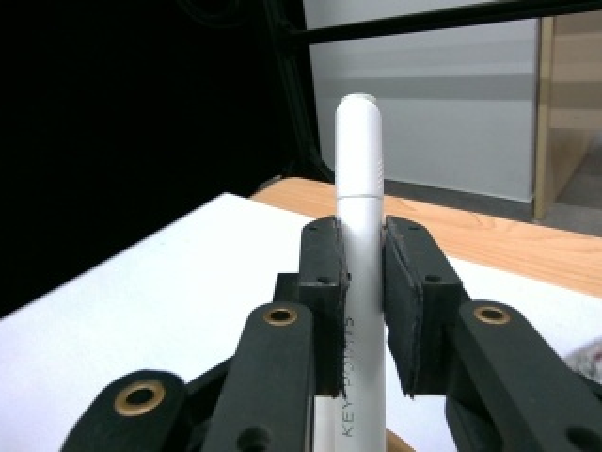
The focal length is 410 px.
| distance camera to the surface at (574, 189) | 55.3 inches |
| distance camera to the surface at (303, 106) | 52.5 inches |
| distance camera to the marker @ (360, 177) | 4.0 inches |
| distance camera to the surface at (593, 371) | 7.8 inches |
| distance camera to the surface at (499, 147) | 49.6 inches |
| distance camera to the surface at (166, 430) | 2.1 inches |
